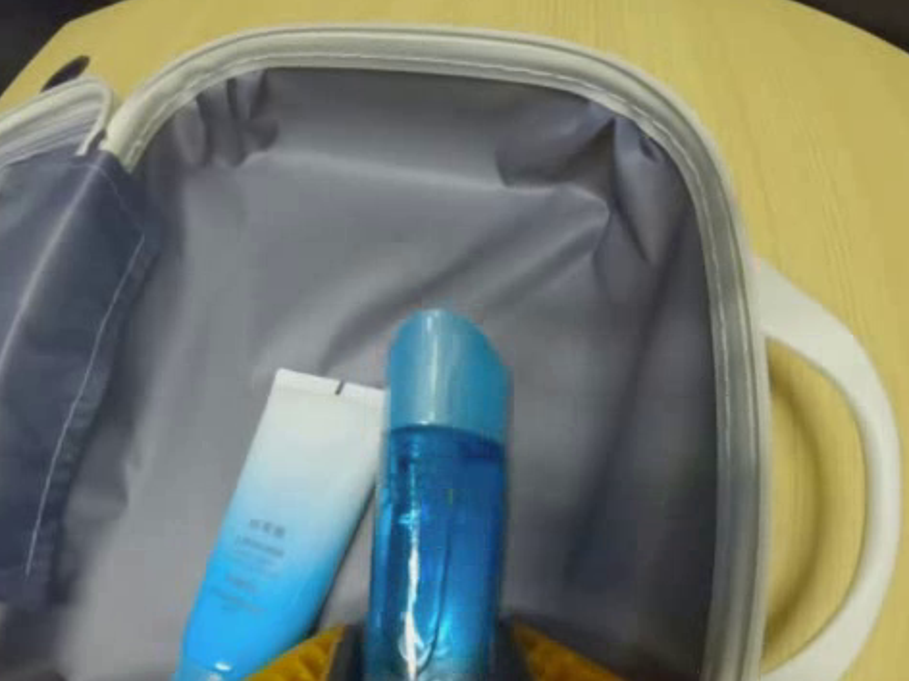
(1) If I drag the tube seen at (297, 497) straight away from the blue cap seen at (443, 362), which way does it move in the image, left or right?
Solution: left
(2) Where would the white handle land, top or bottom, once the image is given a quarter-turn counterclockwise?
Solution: top
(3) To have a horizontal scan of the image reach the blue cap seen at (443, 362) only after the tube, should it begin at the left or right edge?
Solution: left
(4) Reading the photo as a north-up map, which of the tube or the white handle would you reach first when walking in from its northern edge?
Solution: the tube
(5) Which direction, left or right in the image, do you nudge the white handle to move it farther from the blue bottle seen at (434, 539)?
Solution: right
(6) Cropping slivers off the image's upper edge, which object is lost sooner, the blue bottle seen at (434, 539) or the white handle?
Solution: the blue bottle
